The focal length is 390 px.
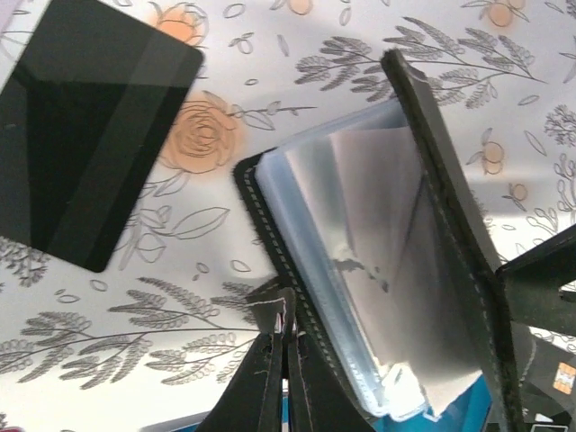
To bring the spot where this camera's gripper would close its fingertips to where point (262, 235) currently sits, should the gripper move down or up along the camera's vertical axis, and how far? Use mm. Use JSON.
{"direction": "up", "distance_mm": 27}

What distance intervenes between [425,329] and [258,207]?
0.227ft

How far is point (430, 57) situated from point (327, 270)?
103mm

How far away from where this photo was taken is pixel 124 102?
0.433 feet

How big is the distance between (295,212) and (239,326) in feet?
0.161

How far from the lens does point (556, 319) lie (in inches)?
4.06

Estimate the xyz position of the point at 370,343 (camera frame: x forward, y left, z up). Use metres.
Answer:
(0.120, -0.025, -0.039)

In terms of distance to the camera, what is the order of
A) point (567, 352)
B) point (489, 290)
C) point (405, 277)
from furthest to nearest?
point (567, 352)
point (405, 277)
point (489, 290)

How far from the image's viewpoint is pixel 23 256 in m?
0.123

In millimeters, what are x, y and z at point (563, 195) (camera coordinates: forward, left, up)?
(169, -119, 9)

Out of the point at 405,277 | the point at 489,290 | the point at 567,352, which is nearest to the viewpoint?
the point at 489,290

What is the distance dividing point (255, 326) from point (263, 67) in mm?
94

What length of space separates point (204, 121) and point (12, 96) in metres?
0.063

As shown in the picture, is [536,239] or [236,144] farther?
[536,239]

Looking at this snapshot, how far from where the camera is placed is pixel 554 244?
99mm

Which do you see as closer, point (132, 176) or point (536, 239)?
point (132, 176)

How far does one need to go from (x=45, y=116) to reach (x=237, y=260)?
0.080 m

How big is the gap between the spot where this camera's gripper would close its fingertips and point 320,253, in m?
0.032

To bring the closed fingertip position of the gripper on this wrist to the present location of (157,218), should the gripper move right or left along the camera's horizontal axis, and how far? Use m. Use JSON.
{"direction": "left", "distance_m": 0.044}

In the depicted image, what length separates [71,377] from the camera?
12.4 centimetres

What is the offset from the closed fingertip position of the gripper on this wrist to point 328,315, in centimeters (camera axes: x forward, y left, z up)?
(2.2, -1.3, 0.4)

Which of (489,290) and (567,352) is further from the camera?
(567,352)

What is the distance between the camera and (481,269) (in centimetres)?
10.4

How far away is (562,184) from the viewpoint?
0.169 metres

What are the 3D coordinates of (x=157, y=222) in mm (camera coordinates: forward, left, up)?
(132, 45, -2)

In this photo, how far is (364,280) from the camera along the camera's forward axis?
0.119 metres

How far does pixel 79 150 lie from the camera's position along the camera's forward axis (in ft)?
0.420
